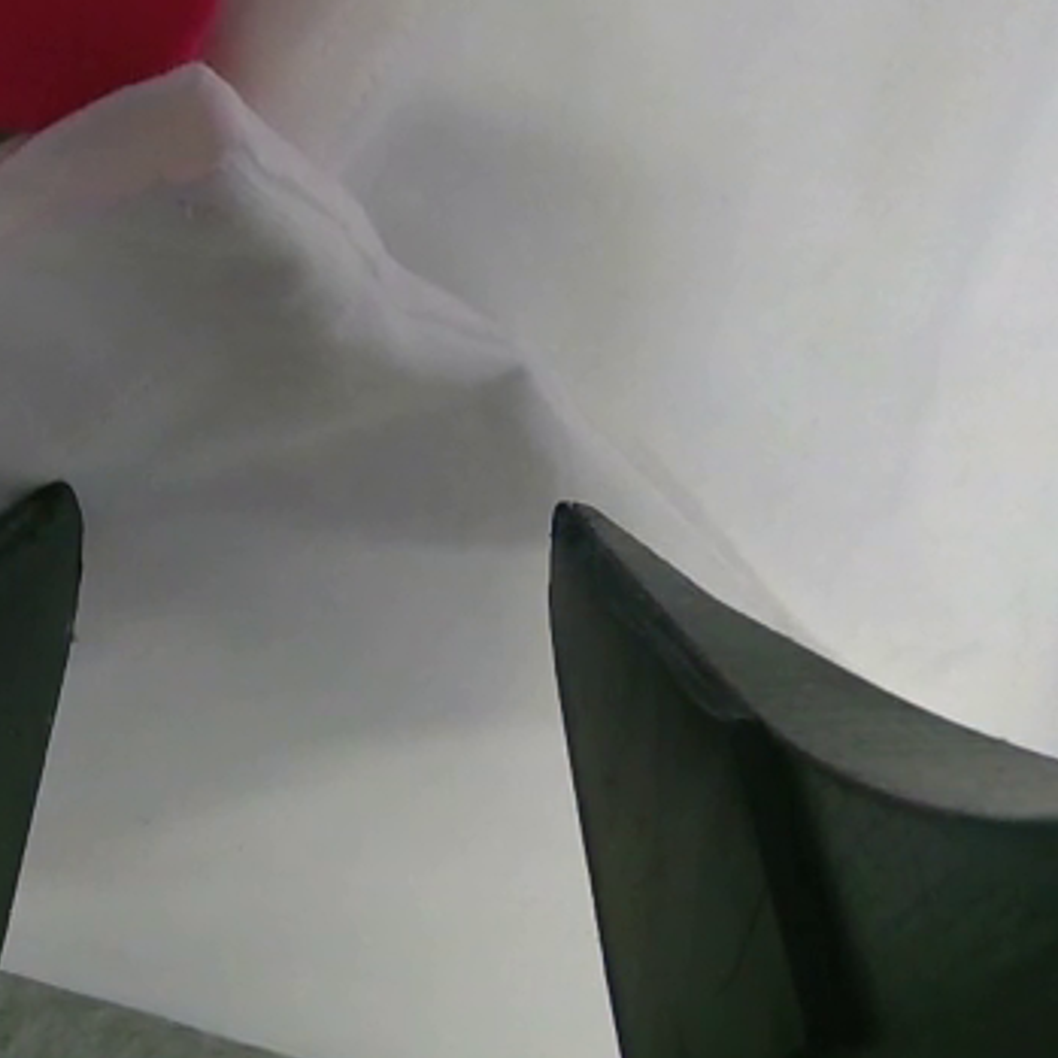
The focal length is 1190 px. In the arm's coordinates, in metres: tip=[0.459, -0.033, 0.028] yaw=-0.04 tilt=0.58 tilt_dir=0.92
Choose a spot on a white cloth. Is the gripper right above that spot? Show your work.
White cloth: pixel (807, 28)
Going straight down, the gripper lands at: (273, 468)
Gap right in the picture ≈ 0.076 m
Gap up in the picture ≈ 0.056 m
Picture right, in the arm's axes = (cos(yaw), sin(yaw)) = (cos(-0.04), sin(-0.04)) = (0.999, -0.040)
Picture up, in the arm's axes = (-sin(yaw), cos(yaw)) = (0.040, 0.999)
Move = gap right * picture right + gap up * picture up = 0.076 * (0.999, -0.040) + 0.056 * (0.040, 0.999) = (0.078, 0.053) m
Goal = tip + move = (0.459, -0.033) + (0.078, 0.053) = (0.537, 0.020) m
Length of the move = sqrt(0.078^2 + 0.053^2) = 0.094 m
Lined up (within 0.02 m)? 0.094 >= 0.02, so no
